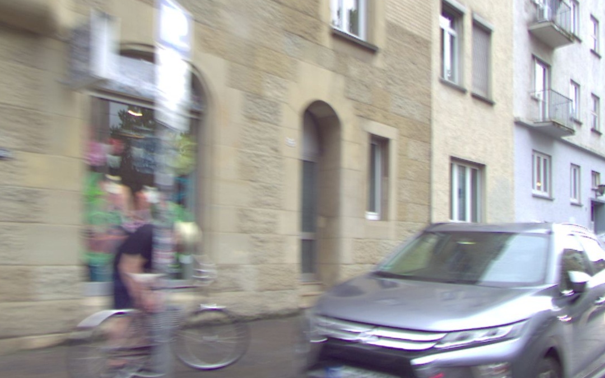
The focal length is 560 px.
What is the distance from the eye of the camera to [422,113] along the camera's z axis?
40.9 feet

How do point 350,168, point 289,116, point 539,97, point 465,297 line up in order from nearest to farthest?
point 465,297 → point 289,116 → point 350,168 → point 539,97

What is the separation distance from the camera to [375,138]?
11.6 m

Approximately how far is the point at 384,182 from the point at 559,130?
9.20m

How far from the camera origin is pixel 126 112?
36.8ft

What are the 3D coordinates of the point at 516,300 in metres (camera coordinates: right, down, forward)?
(1.45, 0.74, 4.05)

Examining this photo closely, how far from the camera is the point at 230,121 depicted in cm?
826

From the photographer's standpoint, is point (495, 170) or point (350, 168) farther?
point (495, 170)

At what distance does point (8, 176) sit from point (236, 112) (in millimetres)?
3593

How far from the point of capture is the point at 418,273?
4.96m

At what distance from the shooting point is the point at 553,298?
170 inches

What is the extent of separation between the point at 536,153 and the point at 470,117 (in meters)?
4.13

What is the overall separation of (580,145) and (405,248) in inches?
673

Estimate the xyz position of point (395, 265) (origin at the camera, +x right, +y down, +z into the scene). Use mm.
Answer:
(893, 731, 5612)

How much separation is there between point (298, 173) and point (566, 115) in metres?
12.3

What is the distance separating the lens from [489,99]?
49.8ft

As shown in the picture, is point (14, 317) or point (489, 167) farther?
point (489, 167)

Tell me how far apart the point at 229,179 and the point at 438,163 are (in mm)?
6299

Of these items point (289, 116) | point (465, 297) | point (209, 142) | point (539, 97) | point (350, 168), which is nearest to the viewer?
point (465, 297)

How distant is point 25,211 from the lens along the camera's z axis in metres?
5.78

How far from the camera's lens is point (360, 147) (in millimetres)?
10732

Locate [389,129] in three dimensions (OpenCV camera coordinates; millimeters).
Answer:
(1666, -1128, 11538)
